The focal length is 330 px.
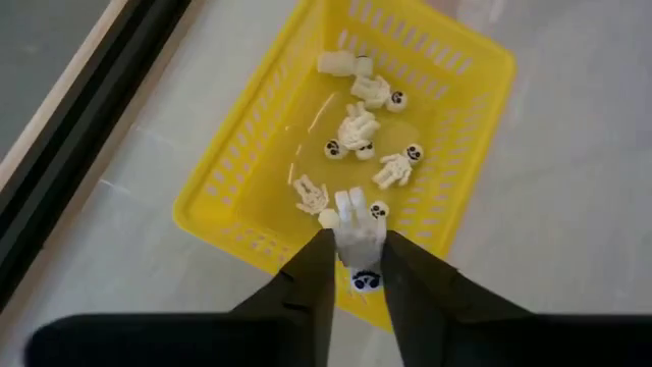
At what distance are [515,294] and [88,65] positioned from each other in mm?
289

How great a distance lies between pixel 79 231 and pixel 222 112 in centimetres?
10.3

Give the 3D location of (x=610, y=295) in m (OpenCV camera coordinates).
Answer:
(0.187, 0.072, 0.217)

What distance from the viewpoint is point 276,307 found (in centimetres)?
5.9

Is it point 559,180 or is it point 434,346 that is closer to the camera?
point 434,346

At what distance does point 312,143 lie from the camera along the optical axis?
0.198m

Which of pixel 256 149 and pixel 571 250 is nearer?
pixel 256 149

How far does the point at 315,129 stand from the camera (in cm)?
20.0

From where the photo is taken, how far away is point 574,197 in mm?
226

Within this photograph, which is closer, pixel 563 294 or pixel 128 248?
pixel 128 248

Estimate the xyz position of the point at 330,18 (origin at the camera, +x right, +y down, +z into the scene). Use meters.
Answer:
(0.001, -0.097, 0.189)

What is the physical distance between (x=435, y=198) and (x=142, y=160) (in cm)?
16.6

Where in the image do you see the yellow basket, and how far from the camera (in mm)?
[234,194], 177 mm

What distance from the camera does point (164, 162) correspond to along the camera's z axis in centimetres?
19.2

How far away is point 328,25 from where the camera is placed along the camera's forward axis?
194 mm

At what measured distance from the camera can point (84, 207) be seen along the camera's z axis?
182 millimetres

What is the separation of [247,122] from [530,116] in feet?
0.651

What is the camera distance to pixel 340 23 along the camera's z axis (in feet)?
0.632
